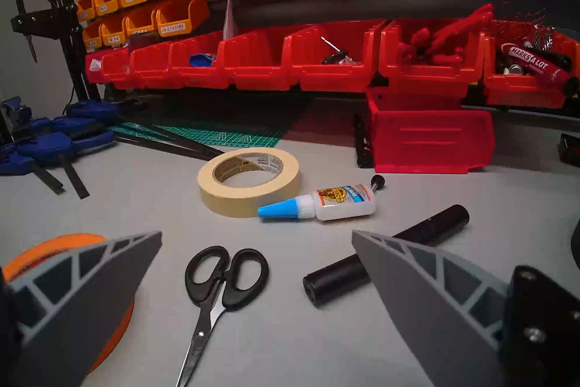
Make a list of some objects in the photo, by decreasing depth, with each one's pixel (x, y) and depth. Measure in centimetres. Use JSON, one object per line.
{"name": "red plastic bin", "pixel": [116, 69], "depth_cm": 57.0}
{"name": "red plastic bin", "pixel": [151, 64], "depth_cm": 52.9}
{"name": "green cutting mat", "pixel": [264, 137], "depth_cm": 45.8}
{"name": "red plastic bin", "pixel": [252, 60], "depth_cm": 44.9}
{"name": "red plastic bin", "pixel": [215, 76], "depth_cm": 42.5}
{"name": "red plastic bin", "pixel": [304, 50], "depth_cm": 36.6}
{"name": "red plastic bin", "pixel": [409, 133], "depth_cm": 29.8}
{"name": "red plastic bin", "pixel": [404, 74], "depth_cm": 29.3}
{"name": "beige masking tape roll", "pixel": [223, 199], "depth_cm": 28.1}
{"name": "glue bottle", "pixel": [345, 202], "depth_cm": 25.5}
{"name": "orange ring", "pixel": [29, 259], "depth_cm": 20.2}
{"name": "black cylindrical tube", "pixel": [321, 286], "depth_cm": 18.5}

